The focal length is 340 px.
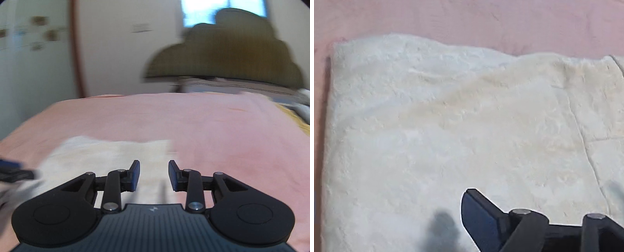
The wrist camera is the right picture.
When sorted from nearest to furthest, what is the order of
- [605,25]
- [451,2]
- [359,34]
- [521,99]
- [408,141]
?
[408,141] < [521,99] < [359,34] < [451,2] < [605,25]

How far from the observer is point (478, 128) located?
25.6cm

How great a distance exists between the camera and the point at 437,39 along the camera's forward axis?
357mm

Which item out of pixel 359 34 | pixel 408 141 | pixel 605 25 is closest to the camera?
pixel 408 141

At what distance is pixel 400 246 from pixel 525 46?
287mm

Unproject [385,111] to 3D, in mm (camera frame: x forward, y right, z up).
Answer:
(237, -58, 10)

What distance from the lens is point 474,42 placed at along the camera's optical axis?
37.3 cm

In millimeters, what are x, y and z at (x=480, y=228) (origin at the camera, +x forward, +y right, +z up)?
(132, 5, -40)

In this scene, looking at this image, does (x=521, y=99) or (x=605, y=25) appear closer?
(x=521, y=99)

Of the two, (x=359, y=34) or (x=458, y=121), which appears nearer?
(x=458, y=121)

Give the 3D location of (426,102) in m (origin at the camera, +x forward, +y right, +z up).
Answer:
(0.253, -0.031, 0.017)

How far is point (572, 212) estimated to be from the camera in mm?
233

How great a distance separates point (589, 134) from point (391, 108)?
16.8 centimetres

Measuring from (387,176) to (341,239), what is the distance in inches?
1.98

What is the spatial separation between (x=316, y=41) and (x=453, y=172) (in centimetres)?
19.2

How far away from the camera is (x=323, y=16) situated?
1.112ft

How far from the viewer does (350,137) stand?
215 mm

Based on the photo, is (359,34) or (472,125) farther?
(359,34)

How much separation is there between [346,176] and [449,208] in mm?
66

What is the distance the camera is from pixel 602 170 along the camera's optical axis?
266 mm

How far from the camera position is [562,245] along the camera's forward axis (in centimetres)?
10.0

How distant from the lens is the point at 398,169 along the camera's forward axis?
21.3 centimetres
